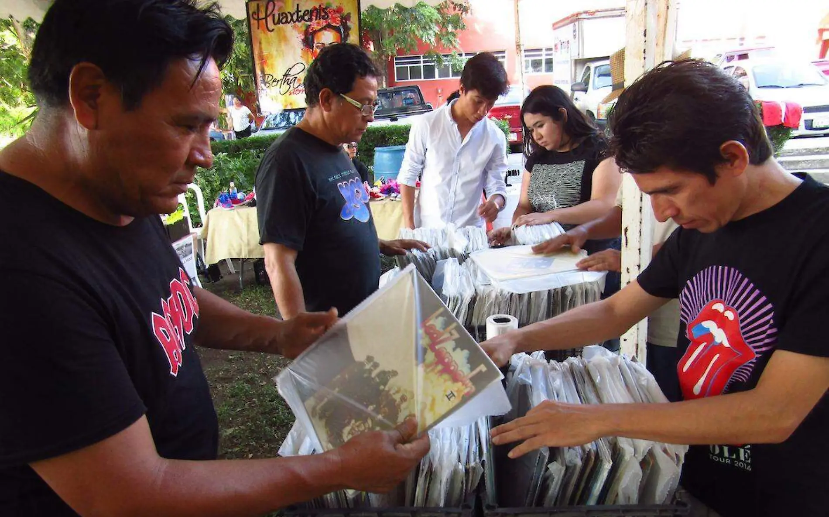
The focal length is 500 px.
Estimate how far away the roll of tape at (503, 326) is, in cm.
158.0
